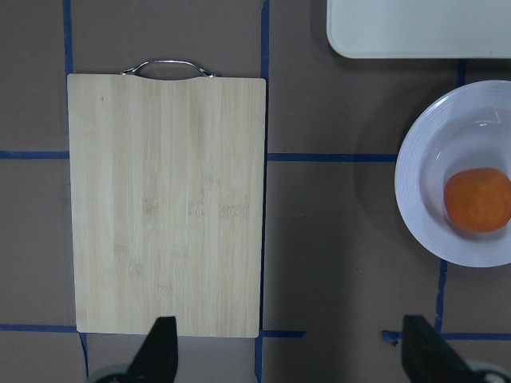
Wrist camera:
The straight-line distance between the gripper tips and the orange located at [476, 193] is 13.7in.
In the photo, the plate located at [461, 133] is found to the right of the gripper.
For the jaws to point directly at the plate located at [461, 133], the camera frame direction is up.
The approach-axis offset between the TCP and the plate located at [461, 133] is 12.1in.
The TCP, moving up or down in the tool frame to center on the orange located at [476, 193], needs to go 1.1in up.
